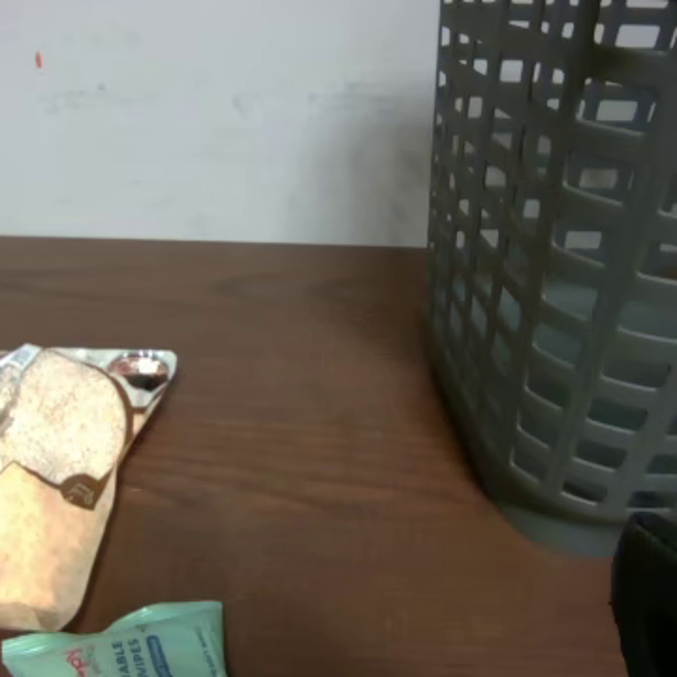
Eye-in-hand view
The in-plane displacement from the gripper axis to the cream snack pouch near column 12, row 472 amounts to 129 mm to the left and 124 mm down.
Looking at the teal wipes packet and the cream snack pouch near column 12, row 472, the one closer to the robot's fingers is the teal wipes packet.
